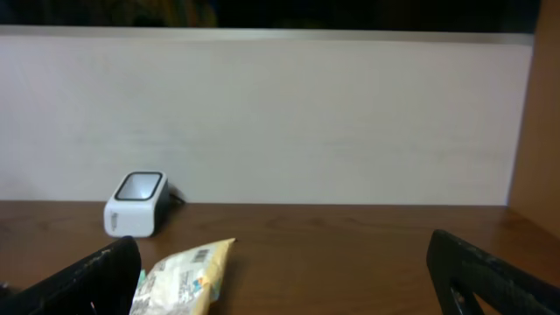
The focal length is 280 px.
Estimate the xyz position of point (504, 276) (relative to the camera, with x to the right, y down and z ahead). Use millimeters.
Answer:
(53, 28, 65)

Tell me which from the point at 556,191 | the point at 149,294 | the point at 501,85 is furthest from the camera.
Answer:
the point at 501,85

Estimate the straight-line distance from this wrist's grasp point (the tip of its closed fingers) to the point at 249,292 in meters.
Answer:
0.33

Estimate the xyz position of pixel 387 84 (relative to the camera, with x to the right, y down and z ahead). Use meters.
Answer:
(0.226, -0.148, 0.582)

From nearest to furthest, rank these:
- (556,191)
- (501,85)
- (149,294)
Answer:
(149,294) → (556,191) → (501,85)

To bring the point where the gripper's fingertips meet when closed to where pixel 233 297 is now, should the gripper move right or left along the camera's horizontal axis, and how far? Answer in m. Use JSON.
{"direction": "left", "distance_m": 0.059}

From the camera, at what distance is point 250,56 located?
56.6 centimetres

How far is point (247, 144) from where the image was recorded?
612 mm

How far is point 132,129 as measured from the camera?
1.976ft

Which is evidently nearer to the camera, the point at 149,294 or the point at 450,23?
the point at 149,294

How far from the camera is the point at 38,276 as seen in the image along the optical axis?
40.9cm

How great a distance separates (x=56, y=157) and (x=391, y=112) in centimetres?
73.1

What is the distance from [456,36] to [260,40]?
39.4 cm

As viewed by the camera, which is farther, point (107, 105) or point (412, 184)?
point (412, 184)

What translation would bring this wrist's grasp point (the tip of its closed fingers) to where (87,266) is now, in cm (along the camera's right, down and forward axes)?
(-4.8, -0.7, -2.3)

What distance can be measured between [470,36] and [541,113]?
0.677 feet

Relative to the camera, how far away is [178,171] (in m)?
0.63

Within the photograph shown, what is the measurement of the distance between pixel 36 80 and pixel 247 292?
0.60 m

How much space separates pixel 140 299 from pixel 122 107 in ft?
1.34

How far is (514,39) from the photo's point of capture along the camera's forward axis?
0.57 m

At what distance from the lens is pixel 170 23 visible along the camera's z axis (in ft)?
1.95

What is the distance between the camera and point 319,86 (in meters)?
0.58

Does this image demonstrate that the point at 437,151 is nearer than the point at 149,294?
No

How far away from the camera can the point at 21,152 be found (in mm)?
613

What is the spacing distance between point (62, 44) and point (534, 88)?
953 mm

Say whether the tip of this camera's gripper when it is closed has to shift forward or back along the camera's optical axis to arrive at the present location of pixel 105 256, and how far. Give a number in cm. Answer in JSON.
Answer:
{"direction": "back", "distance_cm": 1.8}

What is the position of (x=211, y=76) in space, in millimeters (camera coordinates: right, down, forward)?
(-134, -161, 575)
